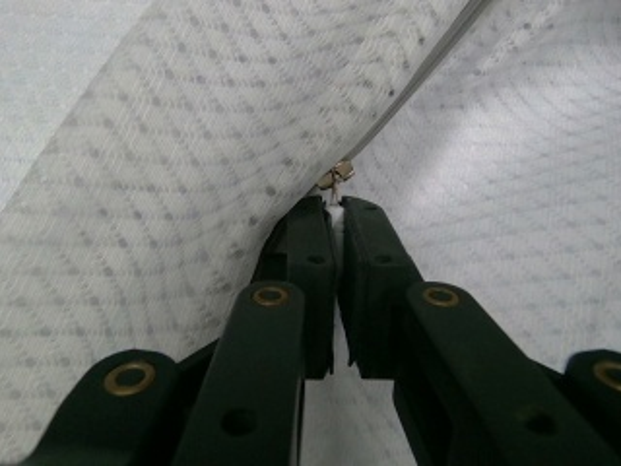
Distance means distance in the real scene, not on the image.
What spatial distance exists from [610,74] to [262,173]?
0.13 m

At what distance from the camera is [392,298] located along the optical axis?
0.07m

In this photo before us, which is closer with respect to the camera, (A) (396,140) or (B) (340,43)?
(B) (340,43)

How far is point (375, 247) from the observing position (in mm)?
77

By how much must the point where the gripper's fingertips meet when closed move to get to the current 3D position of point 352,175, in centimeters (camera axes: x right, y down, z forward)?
(0.4, -1.8, 0.6)

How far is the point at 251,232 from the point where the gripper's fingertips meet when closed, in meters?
0.03

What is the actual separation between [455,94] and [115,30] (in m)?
0.12

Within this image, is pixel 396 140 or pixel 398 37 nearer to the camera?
pixel 398 37

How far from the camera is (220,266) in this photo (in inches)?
3.94

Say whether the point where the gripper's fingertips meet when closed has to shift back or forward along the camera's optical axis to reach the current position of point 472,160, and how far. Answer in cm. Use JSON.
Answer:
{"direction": "forward", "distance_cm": 2.5}

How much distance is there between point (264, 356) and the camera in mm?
53

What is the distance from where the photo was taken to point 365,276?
0.07 metres

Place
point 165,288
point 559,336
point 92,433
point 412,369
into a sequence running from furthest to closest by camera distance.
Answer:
point 559,336 > point 165,288 > point 412,369 > point 92,433

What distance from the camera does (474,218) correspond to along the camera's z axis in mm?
134

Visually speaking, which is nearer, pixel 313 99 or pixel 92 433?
pixel 92 433

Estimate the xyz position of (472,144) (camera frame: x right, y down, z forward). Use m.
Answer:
(0.053, -0.029, 0.137)

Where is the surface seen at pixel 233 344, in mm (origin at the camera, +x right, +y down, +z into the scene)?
(-10, 15, 55)

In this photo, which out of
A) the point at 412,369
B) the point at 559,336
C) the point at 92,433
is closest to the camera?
the point at 92,433

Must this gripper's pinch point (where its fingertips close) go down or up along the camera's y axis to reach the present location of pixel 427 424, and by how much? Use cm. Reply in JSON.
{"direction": "down", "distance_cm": 2.6}

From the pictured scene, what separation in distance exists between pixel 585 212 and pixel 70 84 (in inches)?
6.66

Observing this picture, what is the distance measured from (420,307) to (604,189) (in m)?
0.11

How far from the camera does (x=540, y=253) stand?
12.9cm

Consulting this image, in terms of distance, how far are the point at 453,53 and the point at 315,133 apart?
0.202 feet

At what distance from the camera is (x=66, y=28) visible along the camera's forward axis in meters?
0.14

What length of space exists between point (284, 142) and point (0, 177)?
94 mm

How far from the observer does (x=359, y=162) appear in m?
0.13

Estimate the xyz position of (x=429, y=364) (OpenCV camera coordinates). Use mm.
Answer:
(15, 17, 55)
